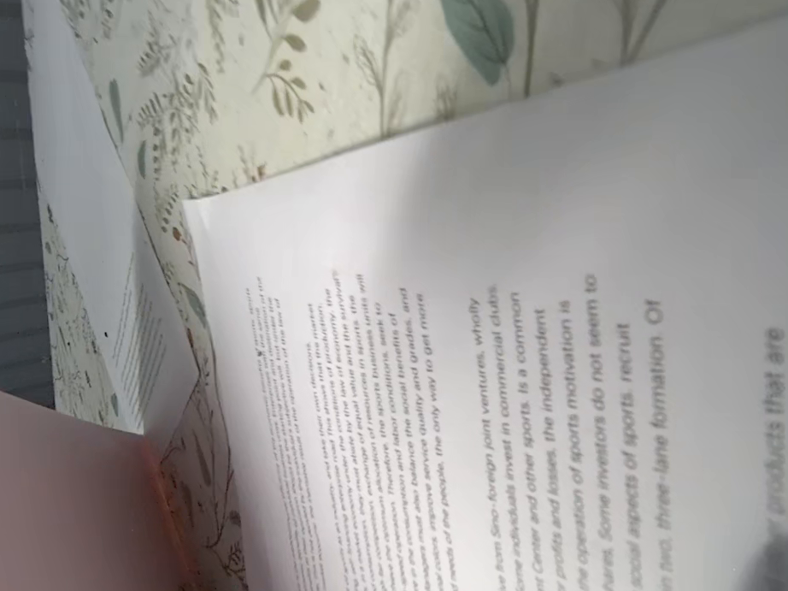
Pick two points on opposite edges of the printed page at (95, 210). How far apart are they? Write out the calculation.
Physical span ≈ 32.3 cm
Endpoints: (23, 0), (172, 431)
Span in pixels = sqrt((172 - 23)^2 + (431 - 0)^2) = 456 px
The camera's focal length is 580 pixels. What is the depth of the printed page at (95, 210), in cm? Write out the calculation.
Depth = focal length * physical span / span in pixels = 580 * 32.3 / 456 = 41.1 cm
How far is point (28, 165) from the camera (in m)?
0.575
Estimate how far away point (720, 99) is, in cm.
8.7
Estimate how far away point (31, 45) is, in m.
0.435
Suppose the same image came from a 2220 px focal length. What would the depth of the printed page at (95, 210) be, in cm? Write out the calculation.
Depth = focal length * physical span / span in pixels = 2220 * 32.3 / 456 = 157.2 cm
